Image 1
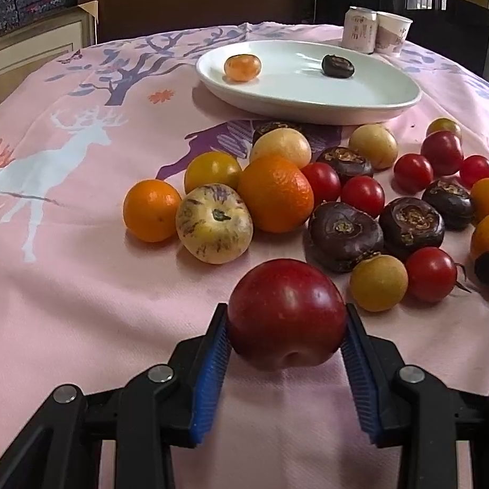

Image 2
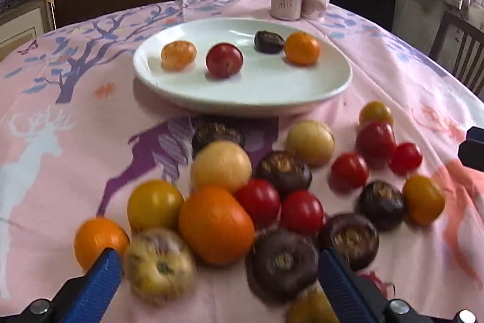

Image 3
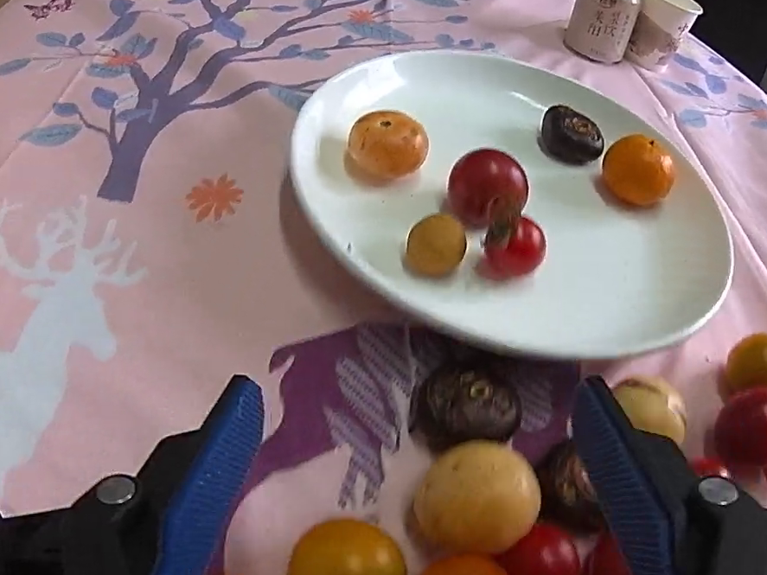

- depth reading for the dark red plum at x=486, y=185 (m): 0.262
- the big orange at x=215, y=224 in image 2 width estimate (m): 0.036
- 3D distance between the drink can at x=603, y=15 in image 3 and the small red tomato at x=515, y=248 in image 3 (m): 0.344
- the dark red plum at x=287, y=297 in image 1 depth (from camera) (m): 0.100
